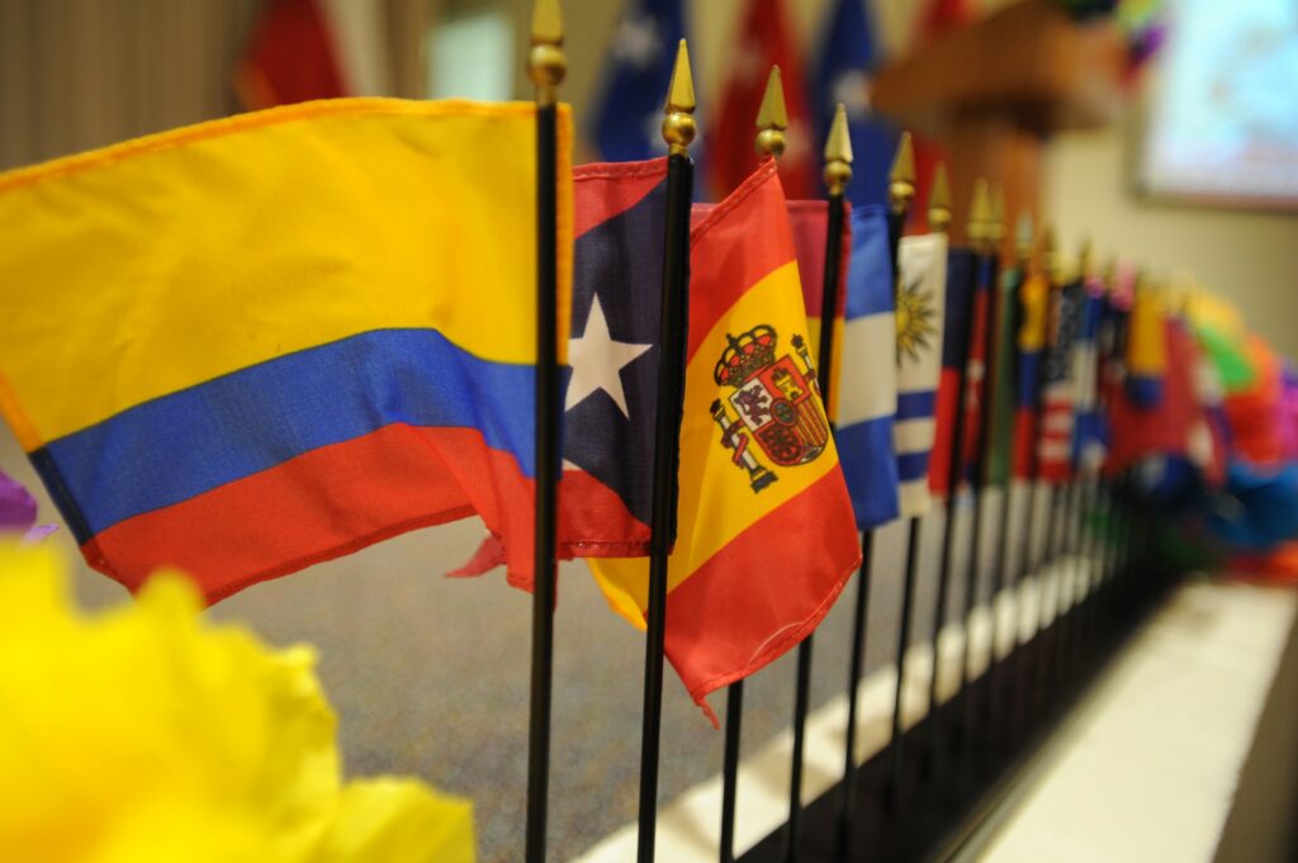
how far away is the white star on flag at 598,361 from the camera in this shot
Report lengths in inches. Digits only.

12.8

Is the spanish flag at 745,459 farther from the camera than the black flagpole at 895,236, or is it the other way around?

black flagpole

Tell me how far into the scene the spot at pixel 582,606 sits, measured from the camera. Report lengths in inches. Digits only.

21.5

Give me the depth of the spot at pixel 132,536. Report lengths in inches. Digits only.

12.1

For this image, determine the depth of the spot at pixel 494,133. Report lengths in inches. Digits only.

11.1

